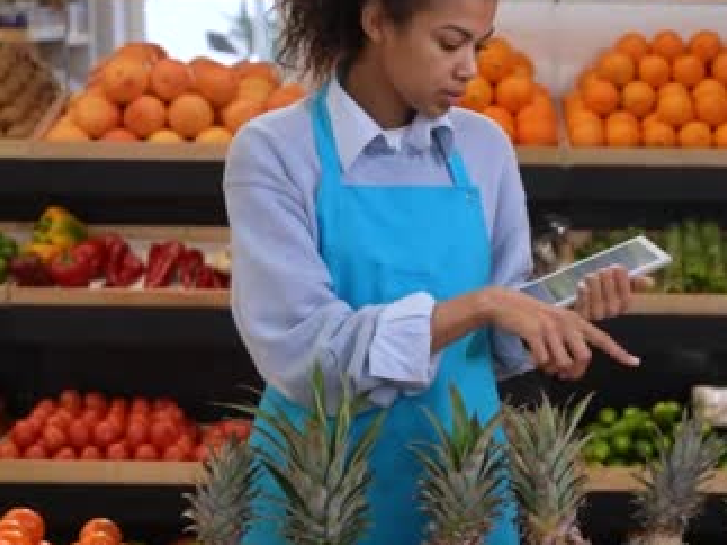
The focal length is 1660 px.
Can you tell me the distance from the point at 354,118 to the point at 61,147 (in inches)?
99.2

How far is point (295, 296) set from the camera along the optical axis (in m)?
2.47

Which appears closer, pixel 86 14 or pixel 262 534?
pixel 262 534

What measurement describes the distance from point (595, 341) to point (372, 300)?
445 millimetres

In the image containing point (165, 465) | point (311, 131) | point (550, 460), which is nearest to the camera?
point (550, 460)

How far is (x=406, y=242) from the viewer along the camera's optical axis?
8.59ft

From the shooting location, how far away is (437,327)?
2375 mm

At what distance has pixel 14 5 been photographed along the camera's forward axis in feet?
17.9

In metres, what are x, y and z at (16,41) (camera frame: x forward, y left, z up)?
(5.48, 1.14, 0.76)

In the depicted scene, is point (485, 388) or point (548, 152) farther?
point (548, 152)

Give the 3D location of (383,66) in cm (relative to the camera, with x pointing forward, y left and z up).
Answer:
(262, -3, 32)

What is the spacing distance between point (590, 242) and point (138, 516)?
1.61m

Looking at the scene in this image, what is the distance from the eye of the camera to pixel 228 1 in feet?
17.7

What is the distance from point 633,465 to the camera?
4.92 m

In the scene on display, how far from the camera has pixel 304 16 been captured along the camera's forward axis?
2.67 meters

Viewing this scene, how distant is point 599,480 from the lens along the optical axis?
15.8 feet

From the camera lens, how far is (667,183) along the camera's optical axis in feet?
16.3

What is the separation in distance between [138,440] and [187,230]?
779mm

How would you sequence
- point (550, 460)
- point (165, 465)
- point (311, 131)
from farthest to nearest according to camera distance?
point (165, 465) > point (311, 131) > point (550, 460)

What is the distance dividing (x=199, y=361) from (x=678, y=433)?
321cm

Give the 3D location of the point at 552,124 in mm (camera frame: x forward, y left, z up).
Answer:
(5017, -572, 446)

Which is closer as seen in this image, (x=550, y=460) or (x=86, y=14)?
(x=550, y=460)

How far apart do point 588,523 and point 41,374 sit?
1801mm
